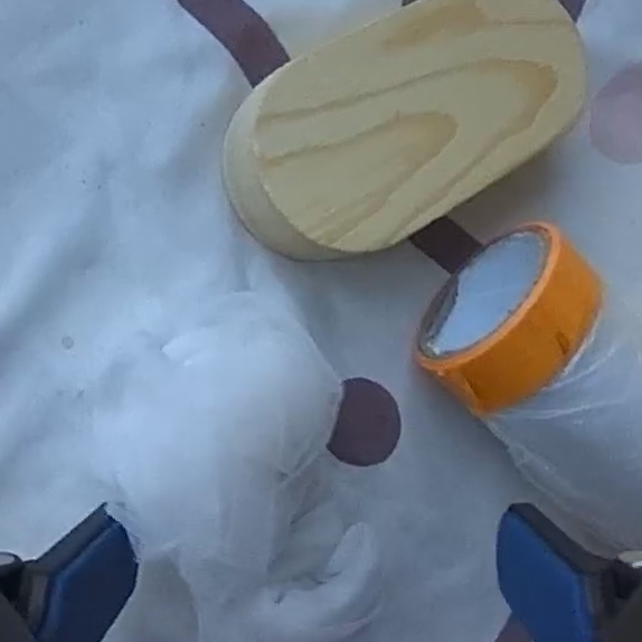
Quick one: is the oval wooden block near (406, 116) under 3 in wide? Yes
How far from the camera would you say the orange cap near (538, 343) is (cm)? 17.1 cm
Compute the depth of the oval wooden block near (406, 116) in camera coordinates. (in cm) 18.0 cm
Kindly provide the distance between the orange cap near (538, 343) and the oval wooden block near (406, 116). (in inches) 2.2 in
